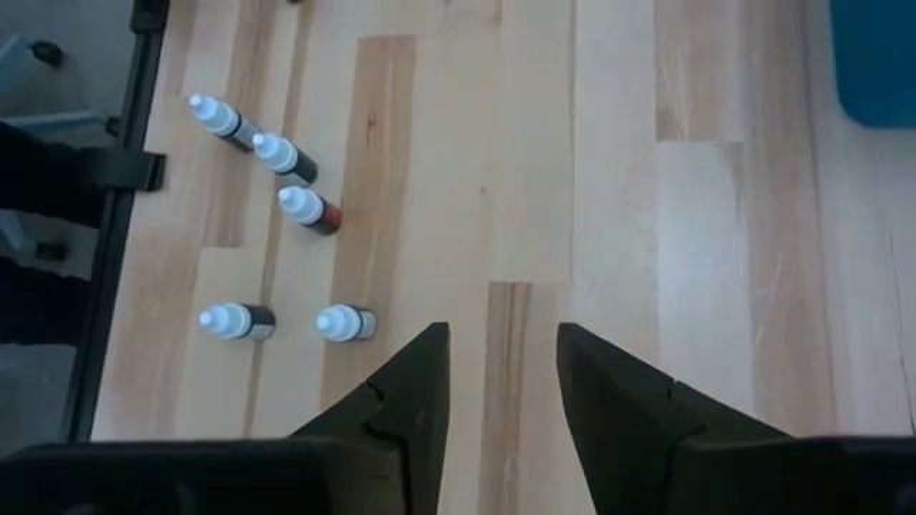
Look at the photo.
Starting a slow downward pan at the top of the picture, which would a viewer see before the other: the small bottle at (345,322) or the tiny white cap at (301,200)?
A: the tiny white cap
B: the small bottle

A

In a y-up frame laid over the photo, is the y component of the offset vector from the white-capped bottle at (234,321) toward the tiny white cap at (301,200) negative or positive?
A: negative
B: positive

B

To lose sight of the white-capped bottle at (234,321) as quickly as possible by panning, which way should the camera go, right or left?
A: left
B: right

B

